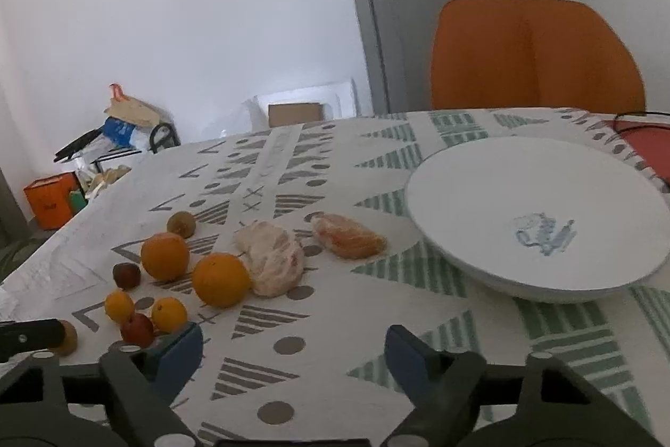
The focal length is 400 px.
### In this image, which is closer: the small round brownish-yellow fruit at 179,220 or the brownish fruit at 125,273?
brownish fruit

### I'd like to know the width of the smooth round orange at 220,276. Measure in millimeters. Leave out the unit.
39

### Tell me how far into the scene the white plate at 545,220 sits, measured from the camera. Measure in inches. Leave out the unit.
10.4

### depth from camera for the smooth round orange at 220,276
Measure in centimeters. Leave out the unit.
26.3

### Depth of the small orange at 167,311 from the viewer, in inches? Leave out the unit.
10.1

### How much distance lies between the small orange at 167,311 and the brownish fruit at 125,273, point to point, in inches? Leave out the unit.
3.3

